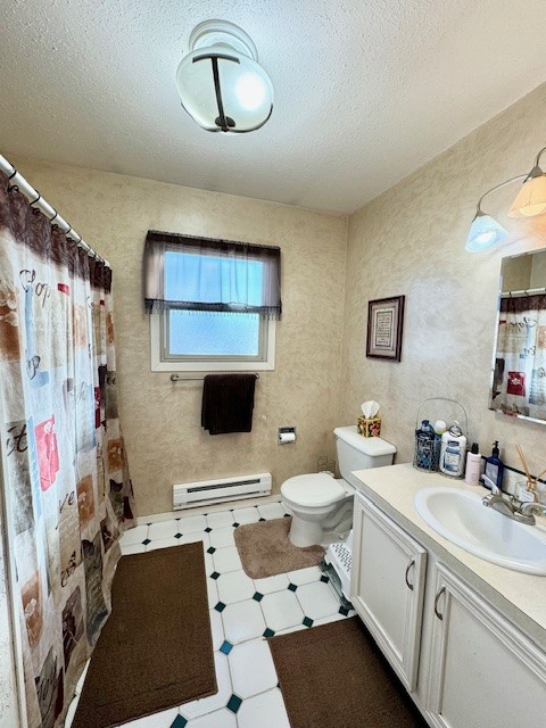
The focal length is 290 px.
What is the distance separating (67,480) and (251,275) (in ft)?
5.41

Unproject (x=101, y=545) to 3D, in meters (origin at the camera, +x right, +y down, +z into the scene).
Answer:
(-0.91, 0.96, 1.52)

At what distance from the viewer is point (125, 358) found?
6.49 feet

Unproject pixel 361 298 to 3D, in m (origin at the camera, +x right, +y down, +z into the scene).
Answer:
(0.68, -0.50, 2.21)

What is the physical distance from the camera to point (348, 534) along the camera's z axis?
195 cm

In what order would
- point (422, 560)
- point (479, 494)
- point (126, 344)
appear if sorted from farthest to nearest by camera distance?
point (126, 344) > point (479, 494) > point (422, 560)

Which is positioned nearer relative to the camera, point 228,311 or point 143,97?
point 143,97

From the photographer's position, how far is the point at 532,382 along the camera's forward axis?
1154mm

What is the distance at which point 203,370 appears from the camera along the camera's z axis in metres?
2.13

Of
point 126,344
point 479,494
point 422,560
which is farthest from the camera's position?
point 126,344

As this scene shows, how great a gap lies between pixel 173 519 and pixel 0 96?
2549 millimetres

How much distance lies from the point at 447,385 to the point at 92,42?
2050mm

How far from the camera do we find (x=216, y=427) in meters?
2.12

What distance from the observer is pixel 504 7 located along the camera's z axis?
0.86m

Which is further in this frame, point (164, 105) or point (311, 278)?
point (311, 278)

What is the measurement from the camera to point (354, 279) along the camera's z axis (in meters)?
2.28

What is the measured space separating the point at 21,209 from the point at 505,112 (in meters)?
1.87

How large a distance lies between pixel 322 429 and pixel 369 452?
0.73 meters

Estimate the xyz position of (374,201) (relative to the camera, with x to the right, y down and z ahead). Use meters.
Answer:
(0.73, -1.16, 2.05)

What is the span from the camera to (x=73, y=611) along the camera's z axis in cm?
116

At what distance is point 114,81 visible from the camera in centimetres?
116

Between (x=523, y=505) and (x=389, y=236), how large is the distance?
1.62 metres

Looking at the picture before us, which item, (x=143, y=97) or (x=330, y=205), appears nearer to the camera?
(x=143, y=97)
